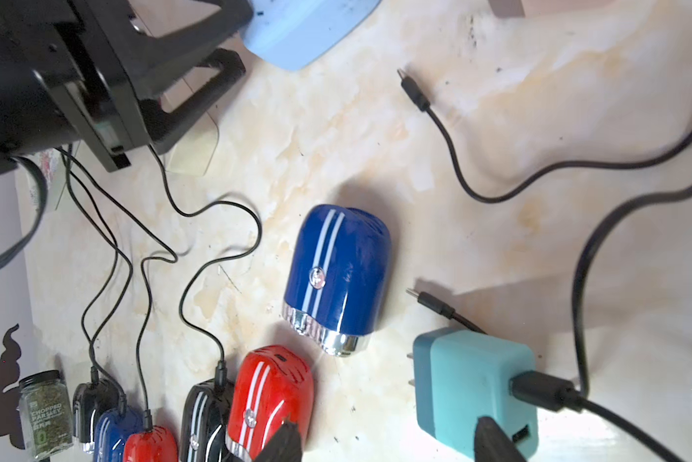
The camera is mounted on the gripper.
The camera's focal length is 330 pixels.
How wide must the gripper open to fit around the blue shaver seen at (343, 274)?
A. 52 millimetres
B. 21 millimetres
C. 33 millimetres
A.

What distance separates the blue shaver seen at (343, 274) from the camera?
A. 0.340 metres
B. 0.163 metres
B.

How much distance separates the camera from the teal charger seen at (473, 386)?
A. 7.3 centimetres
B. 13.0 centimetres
B.

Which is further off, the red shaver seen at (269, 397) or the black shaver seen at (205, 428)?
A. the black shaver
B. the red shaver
A.

